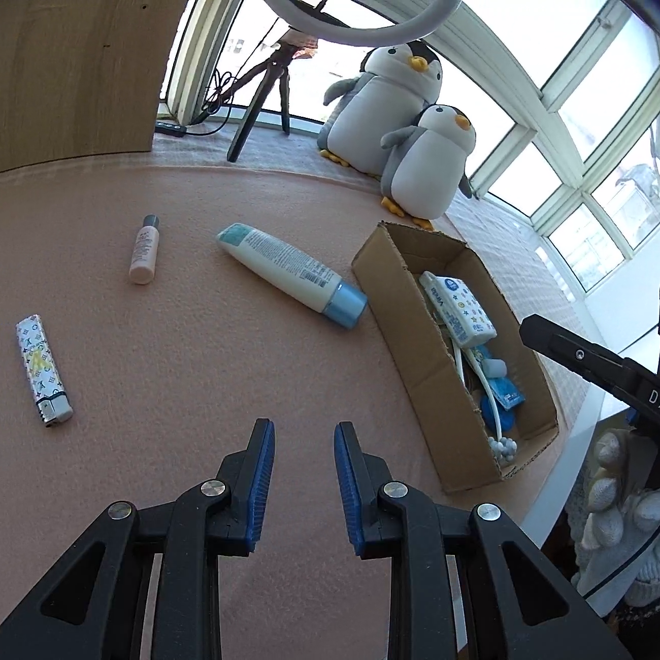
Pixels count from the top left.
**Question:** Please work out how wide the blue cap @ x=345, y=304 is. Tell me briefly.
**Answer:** Around 3.0 cm across.

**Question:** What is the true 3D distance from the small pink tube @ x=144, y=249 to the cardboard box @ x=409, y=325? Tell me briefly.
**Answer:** I get 23.5 cm.

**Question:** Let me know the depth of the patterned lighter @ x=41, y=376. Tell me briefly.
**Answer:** About 15.0 cm.

